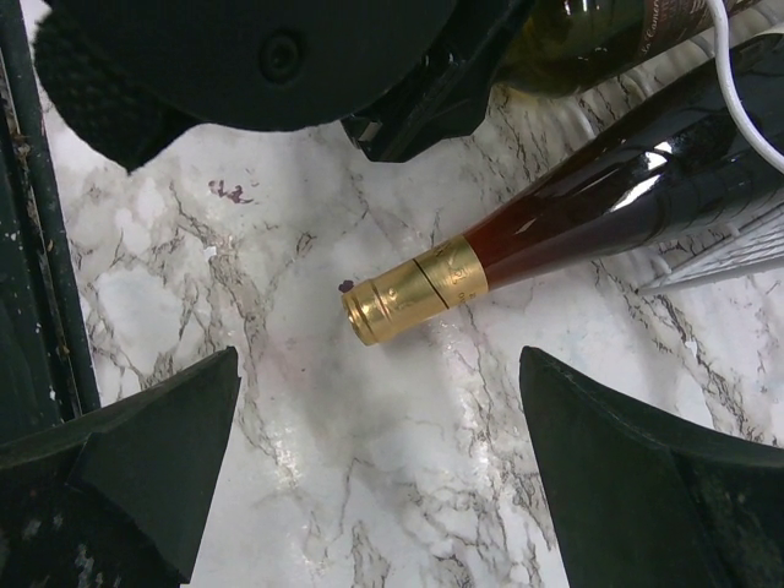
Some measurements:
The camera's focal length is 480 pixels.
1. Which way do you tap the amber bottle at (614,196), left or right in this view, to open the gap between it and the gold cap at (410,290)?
right
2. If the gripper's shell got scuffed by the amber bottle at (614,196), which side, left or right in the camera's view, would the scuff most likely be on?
right
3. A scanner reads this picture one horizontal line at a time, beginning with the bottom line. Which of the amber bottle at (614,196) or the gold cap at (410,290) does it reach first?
the gold cap
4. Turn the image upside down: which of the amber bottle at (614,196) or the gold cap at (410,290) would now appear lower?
the amber bottle
